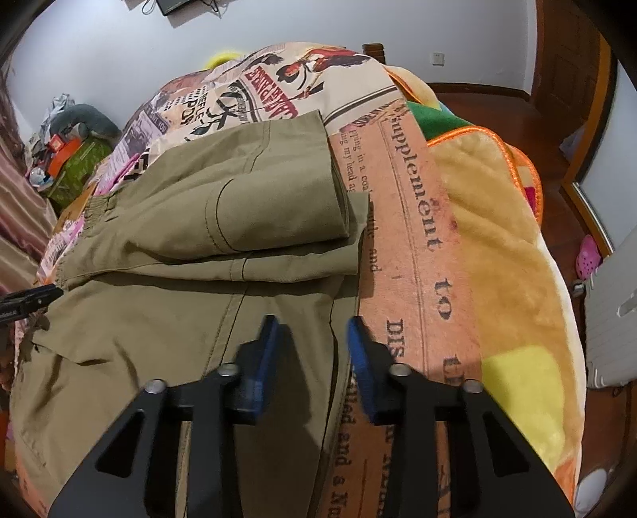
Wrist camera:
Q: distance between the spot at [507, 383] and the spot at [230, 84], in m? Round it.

0.59 metres

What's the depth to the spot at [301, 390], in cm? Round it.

11 centimetres

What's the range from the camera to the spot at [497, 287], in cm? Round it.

12 centimetres

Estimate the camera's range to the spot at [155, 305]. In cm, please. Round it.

14 centimetres

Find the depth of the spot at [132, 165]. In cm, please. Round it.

29 centimetres

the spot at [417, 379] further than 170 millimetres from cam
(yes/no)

no

